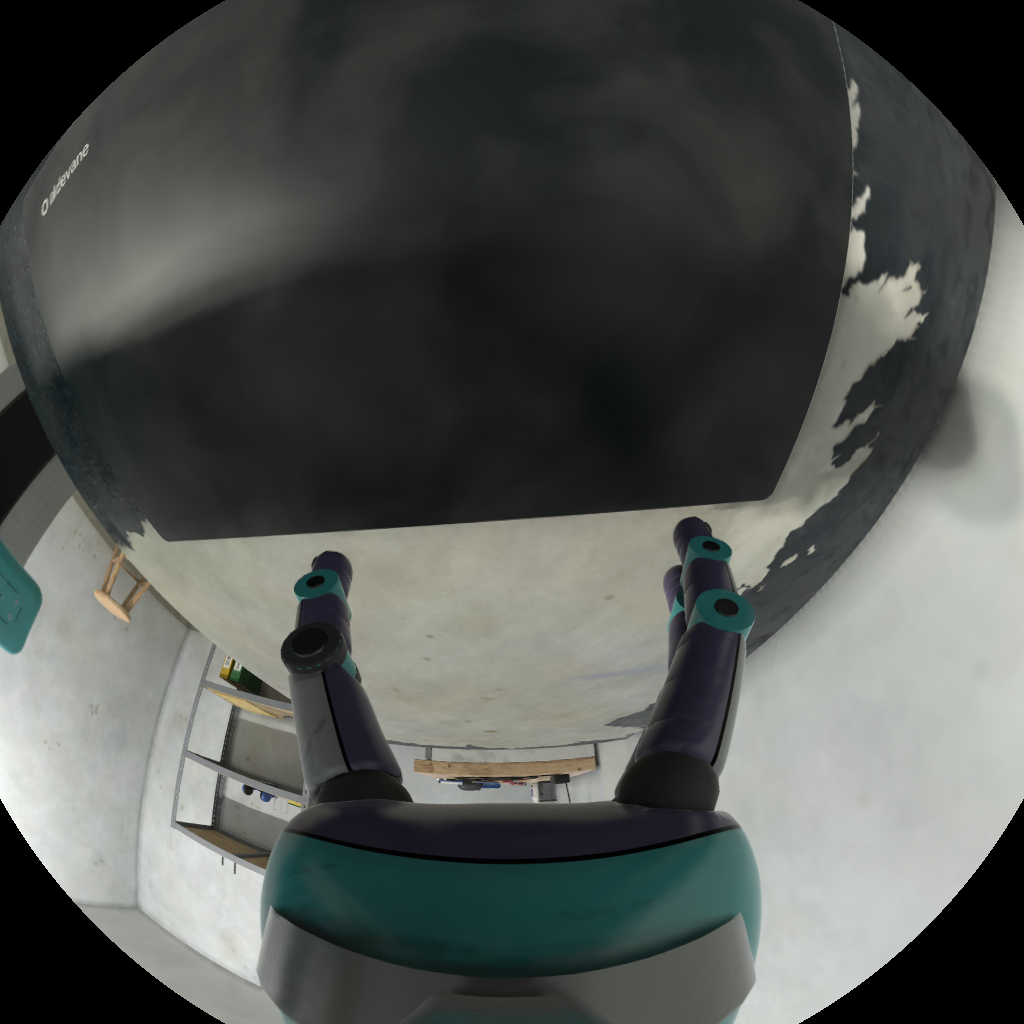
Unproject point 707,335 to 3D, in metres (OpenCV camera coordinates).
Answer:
(0.057, -0.051, 0.083)

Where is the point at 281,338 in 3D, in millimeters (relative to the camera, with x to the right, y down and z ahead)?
(-67, -50, 79)

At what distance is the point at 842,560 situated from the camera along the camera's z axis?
21.1 centimetres

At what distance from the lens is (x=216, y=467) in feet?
0.354

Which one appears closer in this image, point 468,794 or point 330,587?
point 330,587

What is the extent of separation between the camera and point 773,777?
257mm

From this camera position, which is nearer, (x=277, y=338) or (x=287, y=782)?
(x=277, y=338)

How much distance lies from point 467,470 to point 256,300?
0.088 metres

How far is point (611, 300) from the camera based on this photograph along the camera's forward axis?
78 mm

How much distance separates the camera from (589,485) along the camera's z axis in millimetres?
123

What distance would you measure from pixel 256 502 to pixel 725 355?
18.2 cm

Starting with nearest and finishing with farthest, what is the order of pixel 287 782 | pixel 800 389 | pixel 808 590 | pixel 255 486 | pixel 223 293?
pixel 223 293 < pixel 800 389 < pixel 255 486 < pixel 808 590 < pixel 287 782

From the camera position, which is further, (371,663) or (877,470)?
(371,663)

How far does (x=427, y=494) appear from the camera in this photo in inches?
4.85

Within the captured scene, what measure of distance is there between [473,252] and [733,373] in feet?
0.276

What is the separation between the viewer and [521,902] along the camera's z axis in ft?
0.060

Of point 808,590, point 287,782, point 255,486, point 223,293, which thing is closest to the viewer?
point 223,293

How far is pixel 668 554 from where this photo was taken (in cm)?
18.5

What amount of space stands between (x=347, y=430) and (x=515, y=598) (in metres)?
0.143

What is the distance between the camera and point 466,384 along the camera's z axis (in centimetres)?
9.5

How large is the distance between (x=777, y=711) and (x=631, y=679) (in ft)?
0.654

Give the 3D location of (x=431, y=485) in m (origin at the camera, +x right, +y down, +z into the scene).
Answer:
(-0.028, -0.009, 0.120)

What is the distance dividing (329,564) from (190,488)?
0.298 feet
